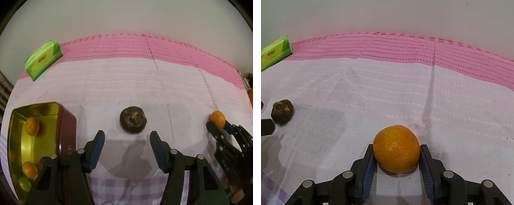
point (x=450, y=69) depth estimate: 8.4in
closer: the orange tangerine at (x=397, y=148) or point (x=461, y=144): the orange tangerine at (x=397, y=148)
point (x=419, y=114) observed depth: 5.9in
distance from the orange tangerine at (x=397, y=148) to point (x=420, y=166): 1.1in
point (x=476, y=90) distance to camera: 7.0in
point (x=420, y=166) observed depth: 4.0in
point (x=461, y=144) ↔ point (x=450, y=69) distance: 5.5in
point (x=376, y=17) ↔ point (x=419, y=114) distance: 12.3in
